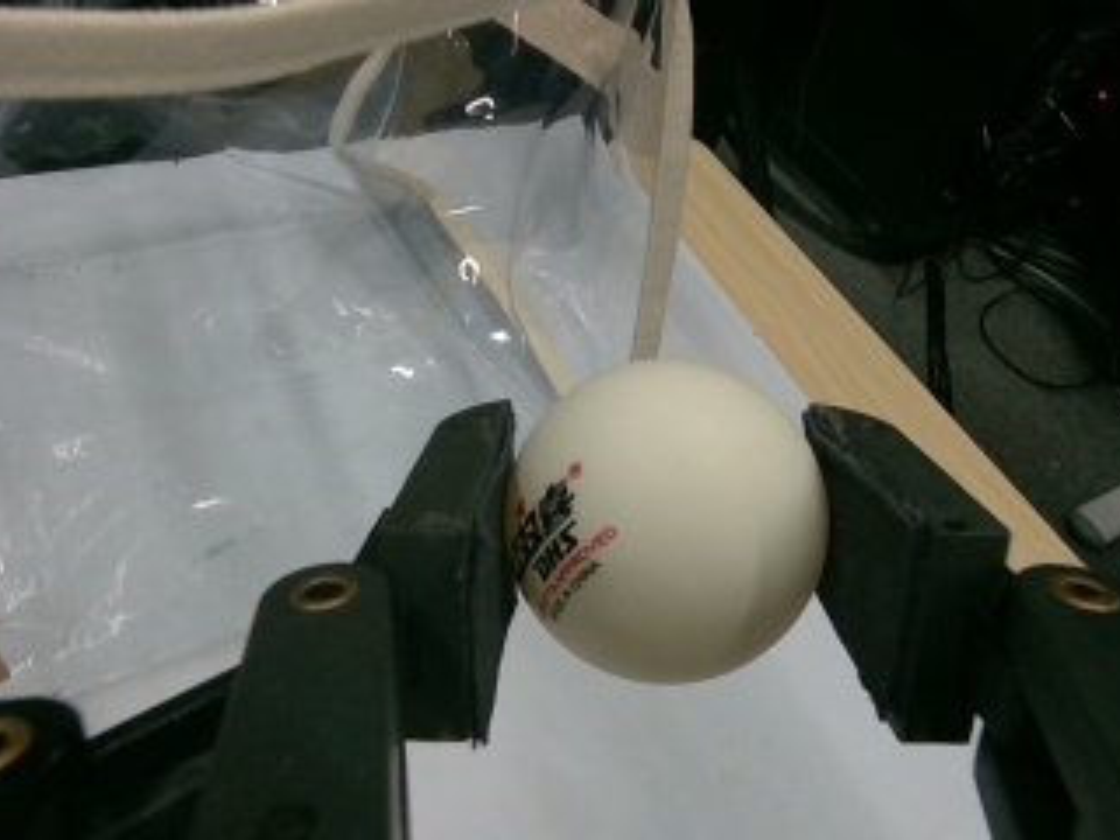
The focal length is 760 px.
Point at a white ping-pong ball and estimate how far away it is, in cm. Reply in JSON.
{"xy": [666, 519], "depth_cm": 8.1}
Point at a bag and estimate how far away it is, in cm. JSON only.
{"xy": [257, 232], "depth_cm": 37.6}
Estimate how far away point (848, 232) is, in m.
1.567
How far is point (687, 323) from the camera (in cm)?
40.3
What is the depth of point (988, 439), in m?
1.336
